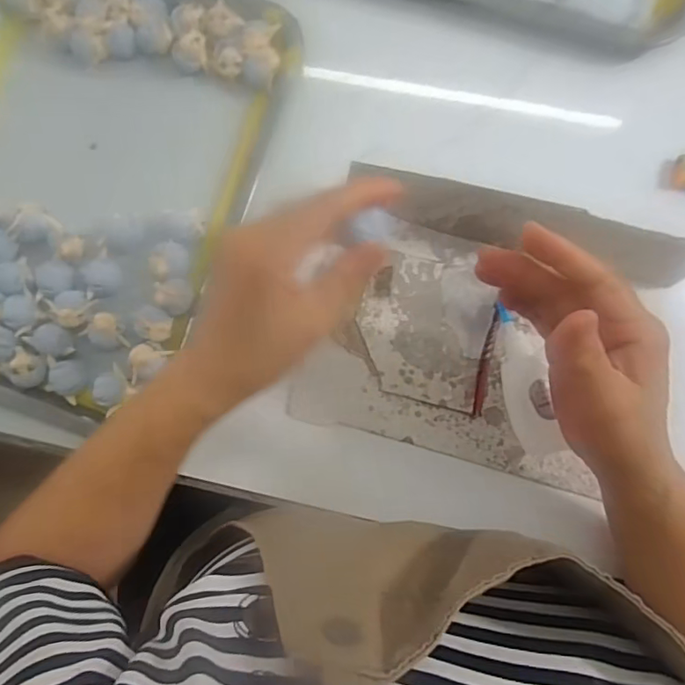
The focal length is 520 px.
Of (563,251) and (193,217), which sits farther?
(193,217)

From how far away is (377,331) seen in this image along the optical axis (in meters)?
0.38

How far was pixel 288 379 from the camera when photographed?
37.2 cm

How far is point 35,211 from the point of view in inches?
14.05

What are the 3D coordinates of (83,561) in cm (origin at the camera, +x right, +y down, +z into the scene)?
(-15.0, 12.7, 27.4)

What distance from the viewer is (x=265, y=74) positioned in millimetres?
389

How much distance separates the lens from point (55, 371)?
0.34 m

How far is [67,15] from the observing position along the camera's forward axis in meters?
0.38

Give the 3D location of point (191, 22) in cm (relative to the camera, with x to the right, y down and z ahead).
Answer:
(-11.8, -24.3, 38.7)

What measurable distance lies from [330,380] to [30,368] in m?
0.21

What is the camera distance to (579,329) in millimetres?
260

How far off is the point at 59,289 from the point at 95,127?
13.7cm

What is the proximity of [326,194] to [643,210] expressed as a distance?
0.34 metres

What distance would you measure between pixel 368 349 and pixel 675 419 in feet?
0.76

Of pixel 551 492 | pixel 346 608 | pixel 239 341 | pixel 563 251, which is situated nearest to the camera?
pixel 346 608

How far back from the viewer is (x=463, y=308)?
388 millimetres

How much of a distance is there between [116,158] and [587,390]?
364 millimetres

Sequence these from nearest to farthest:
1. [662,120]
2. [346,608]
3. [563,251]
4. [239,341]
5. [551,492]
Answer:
[346,608], [239,341], [563,251], [551,492], [662,120]

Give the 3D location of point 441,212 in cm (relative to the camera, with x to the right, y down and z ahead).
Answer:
(6.3, -8.8, 37.0)

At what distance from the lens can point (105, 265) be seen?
0.36m

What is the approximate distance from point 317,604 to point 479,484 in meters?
0.19

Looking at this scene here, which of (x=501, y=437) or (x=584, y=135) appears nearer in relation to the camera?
(x=501, y=437)
